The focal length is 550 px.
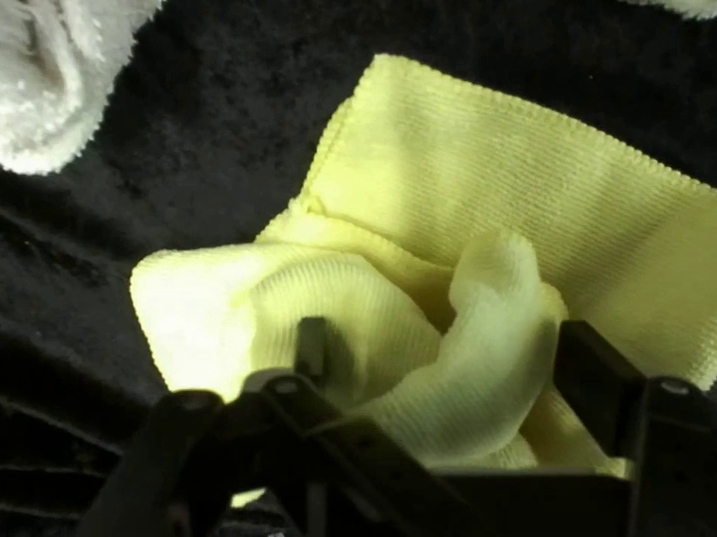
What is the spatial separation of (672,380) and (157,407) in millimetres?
112

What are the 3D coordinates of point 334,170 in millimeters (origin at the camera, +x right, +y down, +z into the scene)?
(-8, -32, 179)

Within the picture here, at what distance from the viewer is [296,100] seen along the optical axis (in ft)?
0.58

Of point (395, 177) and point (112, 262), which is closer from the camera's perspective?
point (395, 177)

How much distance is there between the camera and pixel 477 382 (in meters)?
0.15

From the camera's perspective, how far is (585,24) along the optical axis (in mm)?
164

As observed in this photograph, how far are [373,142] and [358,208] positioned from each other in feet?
0.07

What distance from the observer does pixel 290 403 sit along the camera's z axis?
114 millimetres

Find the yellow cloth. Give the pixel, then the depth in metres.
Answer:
(476, 365), 0.147 metres

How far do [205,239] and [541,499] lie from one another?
14.6cm

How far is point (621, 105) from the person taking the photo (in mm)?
172

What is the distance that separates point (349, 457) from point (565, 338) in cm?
9.2

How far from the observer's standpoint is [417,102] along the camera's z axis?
0.16 metres

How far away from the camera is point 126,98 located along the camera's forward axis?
0.18 m

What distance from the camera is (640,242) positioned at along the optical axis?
0.17 meters

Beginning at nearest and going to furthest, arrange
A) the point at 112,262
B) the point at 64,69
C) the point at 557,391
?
the point at 64,69 < the point at 557,391 < the point at 112,262

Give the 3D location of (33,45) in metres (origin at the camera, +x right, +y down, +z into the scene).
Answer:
(-0.071, -0.049, 0.118)

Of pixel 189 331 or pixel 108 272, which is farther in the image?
pixel 108 272
